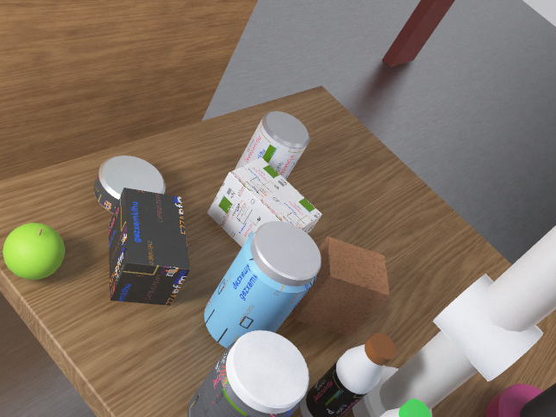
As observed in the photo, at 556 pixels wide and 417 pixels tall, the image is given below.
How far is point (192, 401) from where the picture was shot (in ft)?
2.137

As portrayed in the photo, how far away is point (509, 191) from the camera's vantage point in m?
2.589

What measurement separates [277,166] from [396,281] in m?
0.250

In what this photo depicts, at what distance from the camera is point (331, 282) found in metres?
0.756

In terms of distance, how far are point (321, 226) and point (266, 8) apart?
6.551ft

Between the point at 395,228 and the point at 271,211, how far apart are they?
307 mm

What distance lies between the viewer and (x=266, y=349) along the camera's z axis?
0.609 meters

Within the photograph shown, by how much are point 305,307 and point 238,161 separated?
0.286m

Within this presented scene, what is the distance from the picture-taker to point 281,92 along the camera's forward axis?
233.6 centimetres

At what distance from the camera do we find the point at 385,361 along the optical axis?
63.5 cm

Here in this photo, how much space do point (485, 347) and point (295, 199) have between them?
1.066 ft

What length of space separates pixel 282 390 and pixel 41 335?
267 mm

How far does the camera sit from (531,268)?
580 millimetres

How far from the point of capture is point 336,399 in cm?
67.5

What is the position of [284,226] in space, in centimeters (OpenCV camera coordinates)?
(0.7, 1.9, 69.2)

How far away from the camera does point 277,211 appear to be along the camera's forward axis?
0.808 m

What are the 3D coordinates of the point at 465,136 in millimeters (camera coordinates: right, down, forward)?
(815, -312, 2748)

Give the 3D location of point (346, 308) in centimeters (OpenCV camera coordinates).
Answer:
(8.5, 12.5, 79.0)
